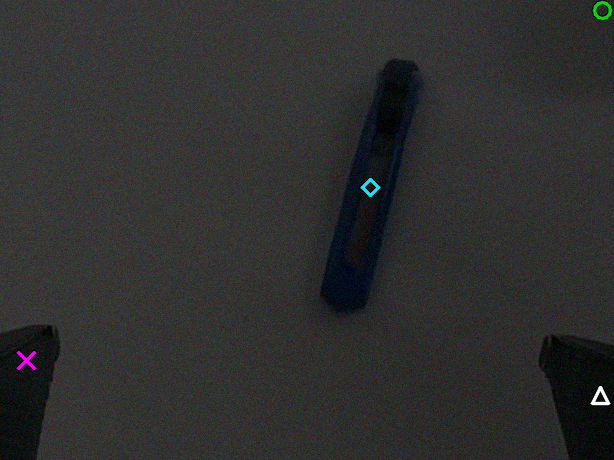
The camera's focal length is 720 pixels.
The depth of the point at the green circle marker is 0.342 meters.
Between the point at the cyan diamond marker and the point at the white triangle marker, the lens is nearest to the point at the white triangle marker.
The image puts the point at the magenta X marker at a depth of 0.086 meters.
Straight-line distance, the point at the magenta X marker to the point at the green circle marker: 0.325 meters.
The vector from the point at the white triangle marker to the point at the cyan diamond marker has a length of 0.147 meters.
